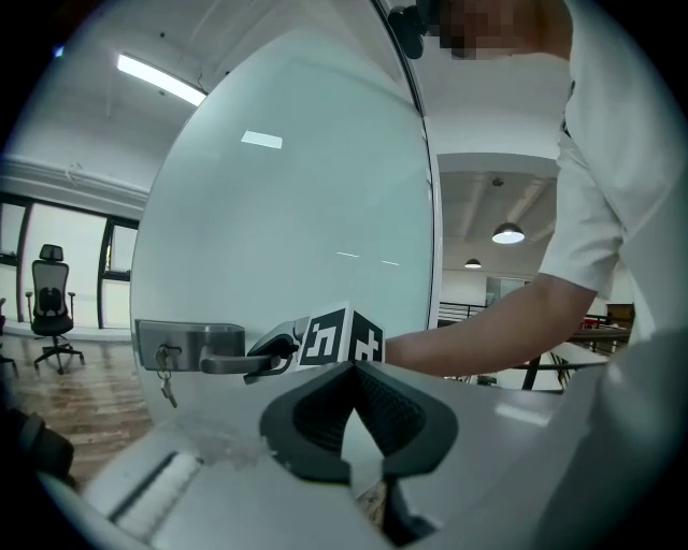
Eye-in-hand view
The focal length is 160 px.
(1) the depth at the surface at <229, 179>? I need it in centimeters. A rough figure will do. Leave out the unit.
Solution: 19
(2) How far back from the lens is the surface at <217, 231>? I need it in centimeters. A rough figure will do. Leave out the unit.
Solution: 19
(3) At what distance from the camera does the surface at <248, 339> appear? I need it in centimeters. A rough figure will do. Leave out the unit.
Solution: 24
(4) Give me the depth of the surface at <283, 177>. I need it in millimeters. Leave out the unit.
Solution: 277
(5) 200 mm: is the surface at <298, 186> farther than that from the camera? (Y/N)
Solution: Y
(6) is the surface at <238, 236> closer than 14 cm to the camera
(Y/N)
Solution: N
